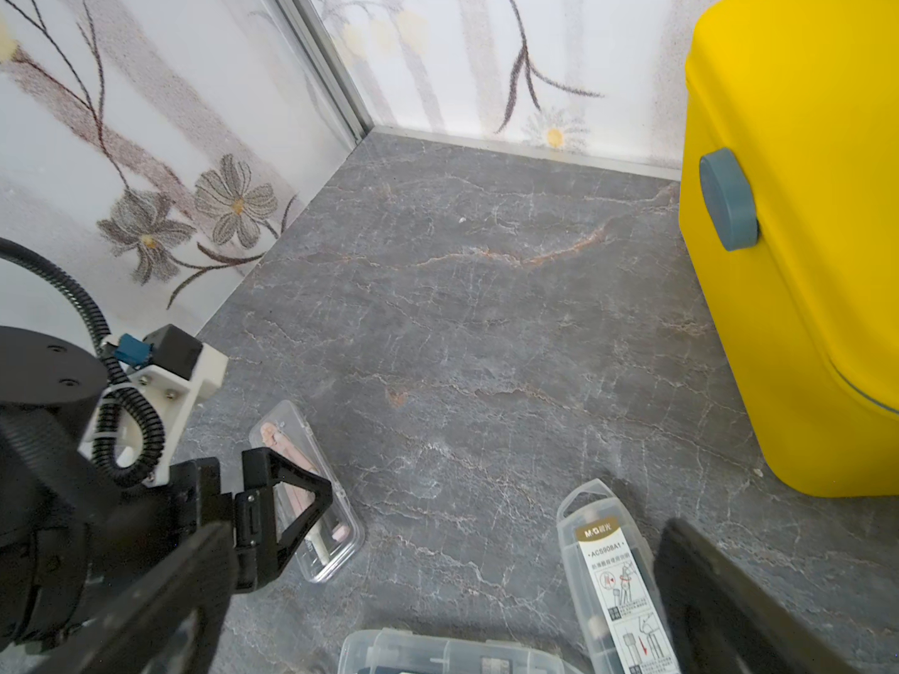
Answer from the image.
In the image, the sideways direction away from the white-labelled case at (616, 582) for the gripper is left.
the white-labelled case at (616, 582) is the destination; in depth from the camera, the yellow lidded box at (871, 235) goes farther
The side of the image the white-labelled case at (616, 582) must move toward to reach the yellow lidded box at (871, 235) is the right.
Looking at the image, the yellow lidded box at (871, 235) is positioned relative to the white-labelled case at (616, 582) in this vertical direction: up.
